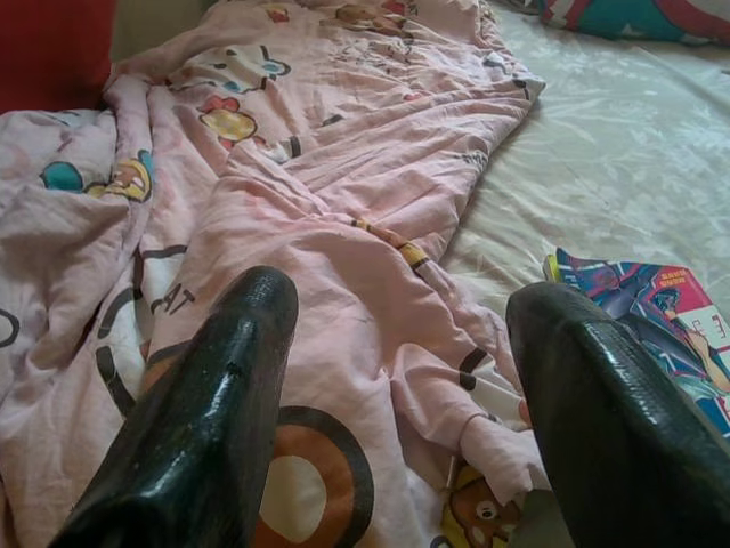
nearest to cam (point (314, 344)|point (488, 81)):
Point (314, 344).
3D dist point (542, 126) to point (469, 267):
37.7 centimeters.
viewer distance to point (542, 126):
70.4 centimeters.
